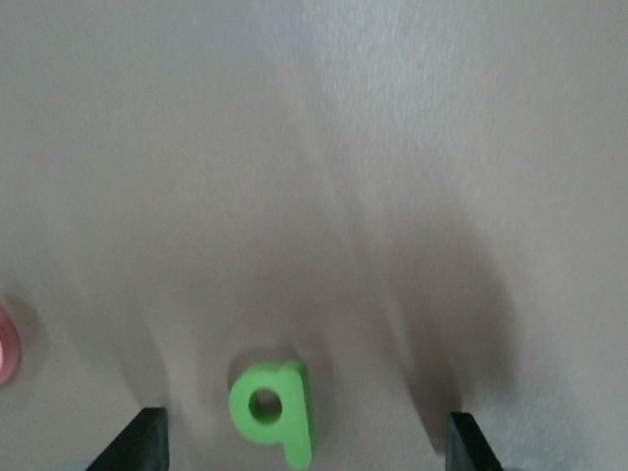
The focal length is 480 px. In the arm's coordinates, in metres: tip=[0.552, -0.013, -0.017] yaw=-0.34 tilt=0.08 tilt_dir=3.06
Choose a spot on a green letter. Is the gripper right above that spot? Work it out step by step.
Green letter: at (289, 427)
Where the gripper would land: (308, 434)
Offset right in the picture ≈ -0.003 m
Offset up in the picture ≈ 0.012 m
Picture right, in the arm's axes = (cos(yaw), sin(yaw)) = (cos(-0.34), sin(-0.34)) = (0.943, -0.333)
Picture up, in the arm's axes = (-sin(yaw), cos(yaw)) = (0.333, 0.943)
Move = offset right * picture right + offset up * picture up = -0.003 * (0.943, -0.333) + 0.012 * (0.333, 0.943) = (0.001, 0.012) m
Goal = tip + move = (0.552, -0.013) + (0.001, 0.012) = (0.553, -0.001) m
Distance to move = sqrt(0.001^2 + 0.012^2) = 0.012 m
Lined up (within 0.02 m)? 0.012 < 0.02, so yes
